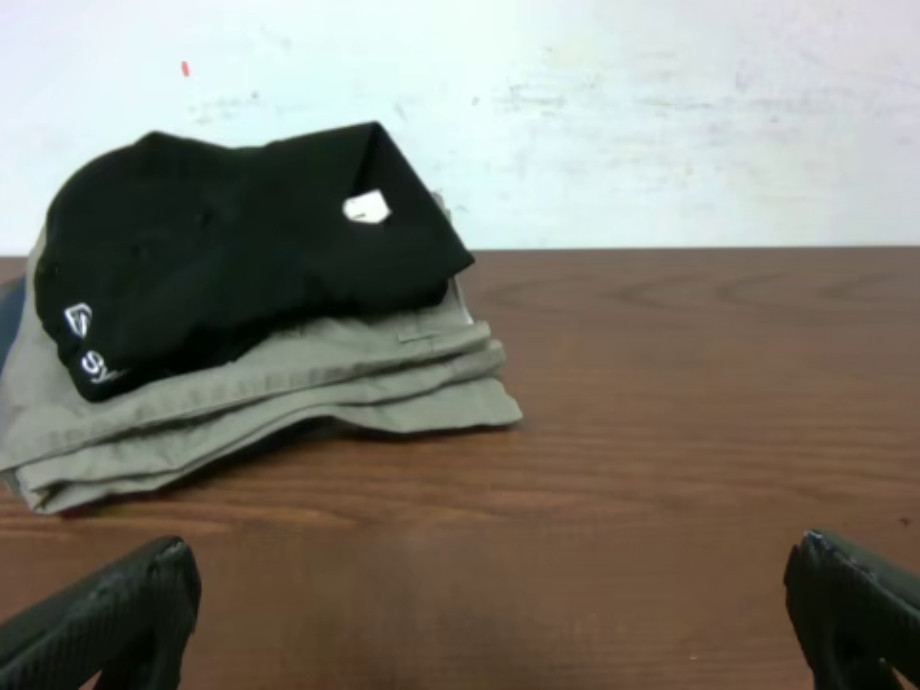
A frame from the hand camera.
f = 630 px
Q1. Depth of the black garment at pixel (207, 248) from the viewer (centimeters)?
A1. 33.5 centimeters

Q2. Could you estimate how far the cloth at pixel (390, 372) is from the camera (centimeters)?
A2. 35.8 centimeters

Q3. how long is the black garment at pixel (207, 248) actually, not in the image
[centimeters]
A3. 23.0 centimeters

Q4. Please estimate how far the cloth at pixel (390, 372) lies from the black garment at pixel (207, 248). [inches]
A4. 4.7 inches

